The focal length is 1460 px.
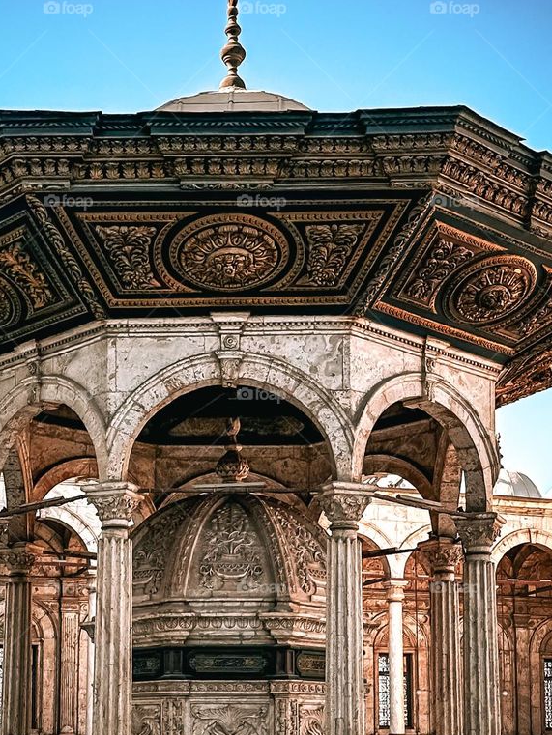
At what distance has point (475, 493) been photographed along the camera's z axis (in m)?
13.8

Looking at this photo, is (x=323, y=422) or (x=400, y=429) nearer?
(x=323, y=422)

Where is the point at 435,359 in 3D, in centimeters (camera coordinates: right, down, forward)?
(145, -7, 1337)

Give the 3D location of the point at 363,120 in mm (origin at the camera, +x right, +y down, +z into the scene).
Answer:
(679, -1932, 11411)

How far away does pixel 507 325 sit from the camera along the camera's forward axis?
13.9m

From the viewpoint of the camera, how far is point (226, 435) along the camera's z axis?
15768 mm

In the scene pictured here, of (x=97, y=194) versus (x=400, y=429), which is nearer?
(x=97, y=194)

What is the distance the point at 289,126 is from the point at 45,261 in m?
2.45

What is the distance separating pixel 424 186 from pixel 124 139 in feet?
7.87

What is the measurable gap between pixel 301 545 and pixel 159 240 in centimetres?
358

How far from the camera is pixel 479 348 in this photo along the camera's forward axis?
13977 millimetres

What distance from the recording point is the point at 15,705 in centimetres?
1511

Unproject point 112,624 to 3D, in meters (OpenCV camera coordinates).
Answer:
(-1.34, 2.11, 12.03)

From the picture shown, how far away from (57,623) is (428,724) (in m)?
9.14

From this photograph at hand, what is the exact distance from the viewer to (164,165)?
37.8 ft

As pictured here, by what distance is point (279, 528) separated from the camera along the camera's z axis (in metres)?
13.9

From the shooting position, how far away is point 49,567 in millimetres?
32990

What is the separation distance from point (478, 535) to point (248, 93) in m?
4.63

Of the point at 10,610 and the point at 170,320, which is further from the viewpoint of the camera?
the point at 10,610

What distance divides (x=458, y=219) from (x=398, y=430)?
4.22 meters

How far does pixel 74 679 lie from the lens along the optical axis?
108 feet
